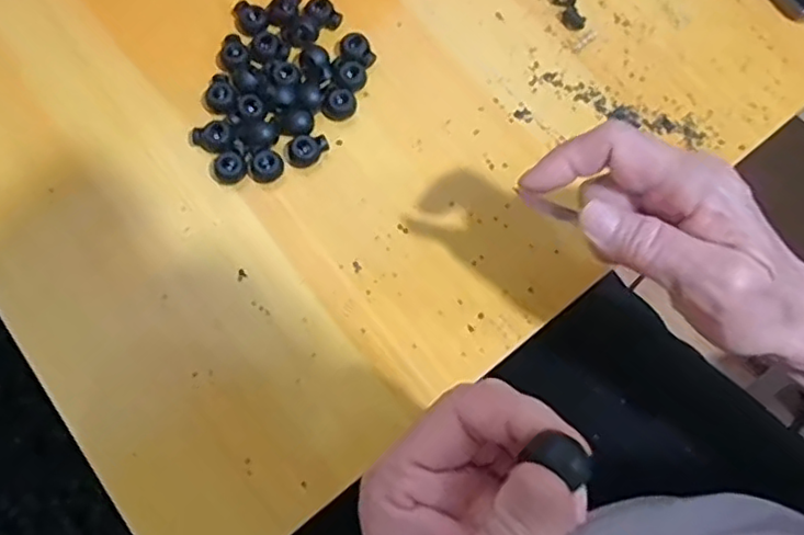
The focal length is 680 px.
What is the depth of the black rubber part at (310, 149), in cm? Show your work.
Endpoints: (285, 148), (329, 148)
Physical size ≈ 2.4 cm
Size in the image = 329 − 285 = 44 px
Depth = focal length × physical size ÷ size in the image = 680 × 2.4 ÷ 44 = 37.1 cm
